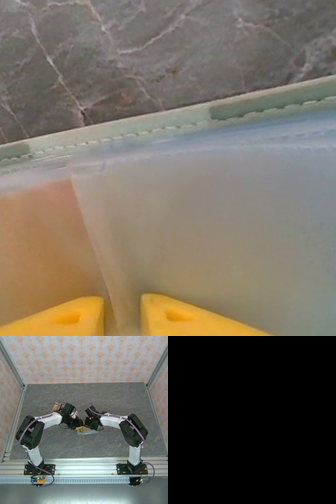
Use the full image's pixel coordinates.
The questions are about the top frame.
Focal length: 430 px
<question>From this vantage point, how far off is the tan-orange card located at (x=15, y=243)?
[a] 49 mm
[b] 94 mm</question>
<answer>[b] 94 mm</answer>
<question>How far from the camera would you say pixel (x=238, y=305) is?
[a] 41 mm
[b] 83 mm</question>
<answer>[b] 83 mm</answer>
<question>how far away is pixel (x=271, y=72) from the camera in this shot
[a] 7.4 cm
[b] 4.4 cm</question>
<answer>[a] 7.4 cm</answer>
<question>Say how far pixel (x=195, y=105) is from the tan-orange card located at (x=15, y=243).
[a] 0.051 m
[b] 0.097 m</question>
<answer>[a] 0.051 m</answer>
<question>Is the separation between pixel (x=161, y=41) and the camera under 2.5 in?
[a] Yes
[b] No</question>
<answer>[b] No</answer>
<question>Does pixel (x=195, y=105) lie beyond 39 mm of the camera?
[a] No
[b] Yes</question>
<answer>[b] Yes</answer>
